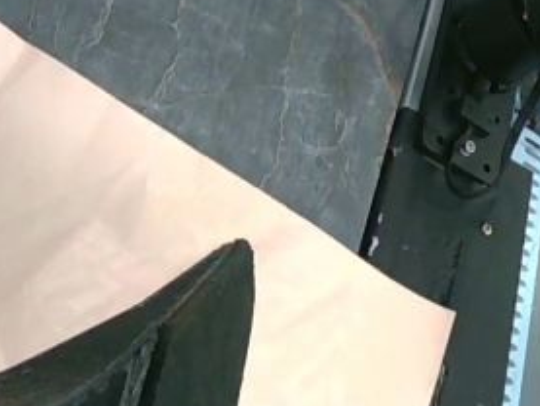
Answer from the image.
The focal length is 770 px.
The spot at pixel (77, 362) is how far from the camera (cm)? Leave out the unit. 9.4
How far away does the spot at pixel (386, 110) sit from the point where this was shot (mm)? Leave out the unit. 477
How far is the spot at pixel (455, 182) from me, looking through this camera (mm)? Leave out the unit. 476
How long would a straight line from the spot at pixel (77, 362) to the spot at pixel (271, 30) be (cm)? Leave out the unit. 37.9
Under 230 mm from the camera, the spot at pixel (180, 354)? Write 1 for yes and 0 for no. 1
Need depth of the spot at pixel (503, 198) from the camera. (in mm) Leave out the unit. 498
